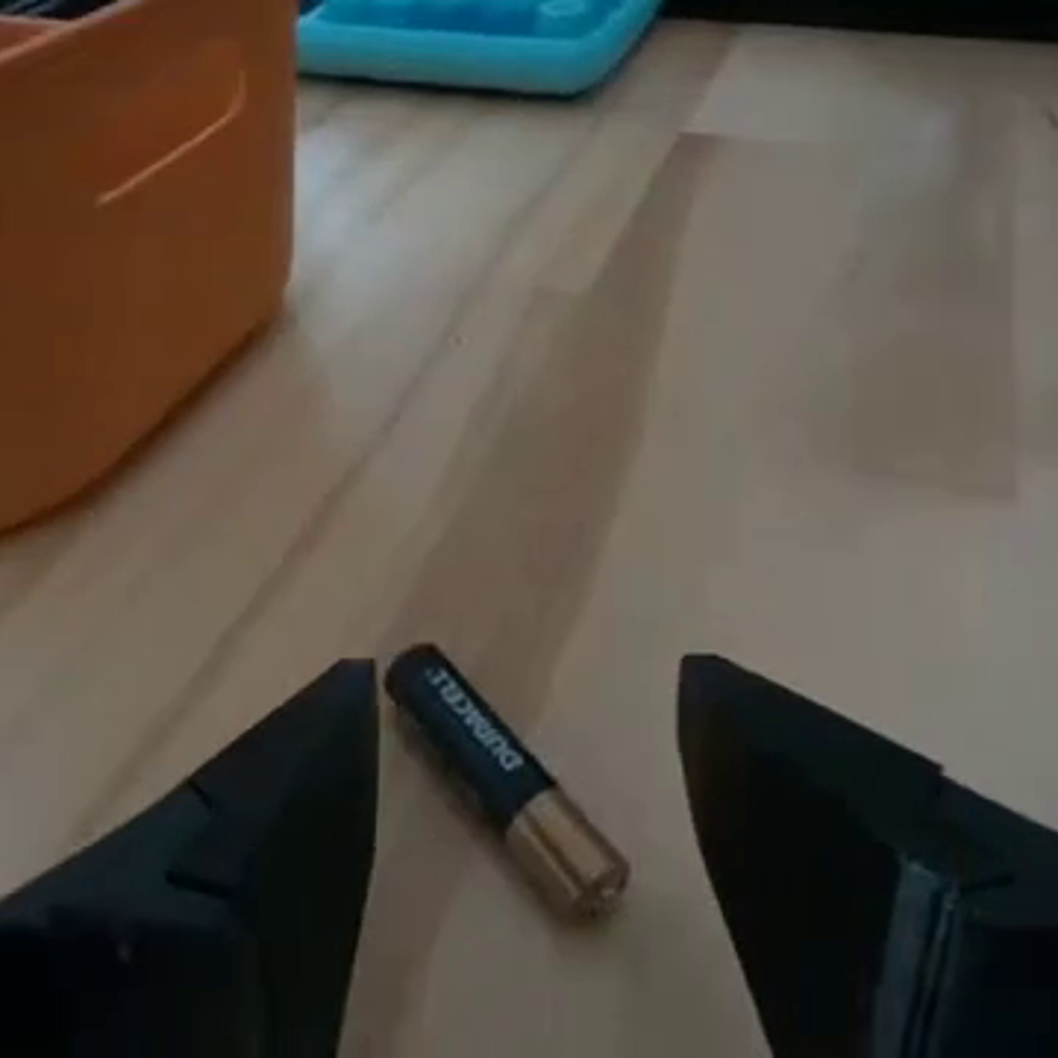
How far is the black-and-copper battery at x=562, y=853 to the blue calculator at x=518, y=45? 27.2 cm.
Determine whether the black-and-copper battery at x=562, y=853 or the blue calculator at x=518, y=45 is closer to the camera. The black-and-copper battery.
What's the physical length of the black-and-copper battery at x=562, y=853? 4.4 cm.
